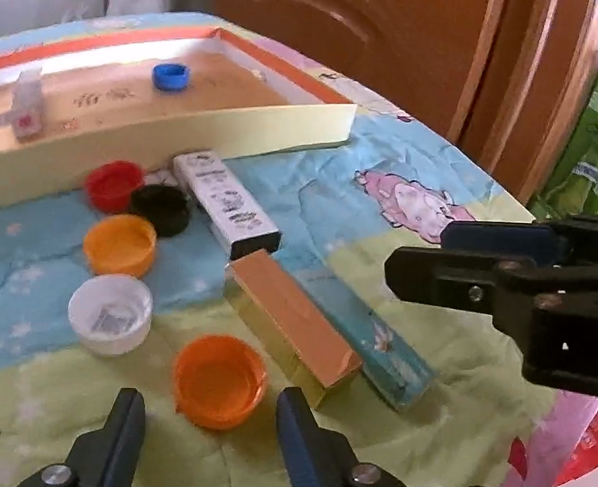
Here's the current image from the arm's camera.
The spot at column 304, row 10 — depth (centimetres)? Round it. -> about 78 centimetres
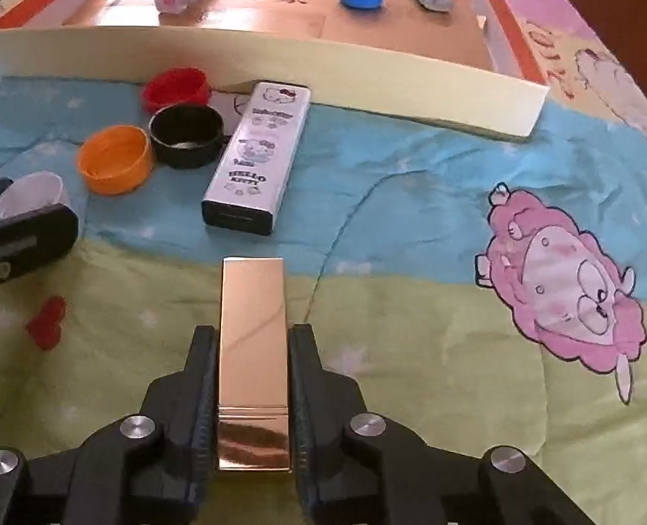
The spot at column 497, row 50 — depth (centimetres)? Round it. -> about 24 centimetres
